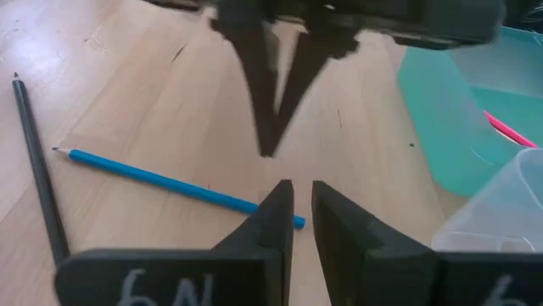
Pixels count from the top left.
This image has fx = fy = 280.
distance camera point x=520, y=36
Report lengths in cm. Answer in JSON. -> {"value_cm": 29.1}
distance camera point x=204, y=73
Report lengths in cm. Answer in JSON. -> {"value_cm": 26.6}
distance camera point x=364, y=64
Report lengths in cm. Answer in JSON. -> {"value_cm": 33.2}
distance camera point x=265, y=109
Report lengths in cm. Answer in JSON. -> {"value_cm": 16.4}
